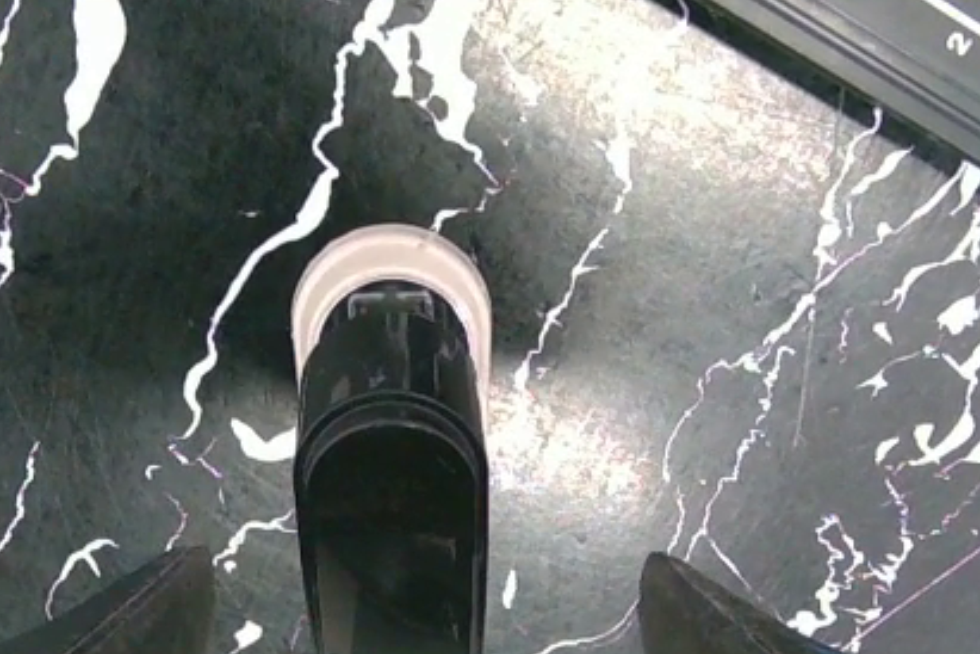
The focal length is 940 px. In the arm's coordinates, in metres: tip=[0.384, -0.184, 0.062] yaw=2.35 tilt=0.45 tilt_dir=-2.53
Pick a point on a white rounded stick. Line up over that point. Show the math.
White rounded stick: pixel (370, 254)
Going straight down, the gripper lands at: (423, 577)
Offset right in the picture ≈ -0.007 m
Offset up in the picture ≈ 0.044 m
Picture right, in the arm's axes = (cos(yaw), sin(yaw)) = (cos(2.35), sin(2.35)) = (-0.703, 0.711)
Picture up, in the arm's axes = (-sin(yaw), cos(yaw)) = (-0.711, -0.703)
Move = offset right · picture right + offset up · picture up = -0.007 · (-0.703, 0.711) + 0.044 · (-0.711, -0.703) = (-0.026, -0.036) m
New position = tip + move = (0.384, -0.184) + (-0.026, -0.036) = (0.358, -0.220) m
Length of the move = √((-0.026)² + (-0.036)²) = 0.044 m
Lined up before the move (within 0.02 m)? 0.044 ≥ 0.02, so no
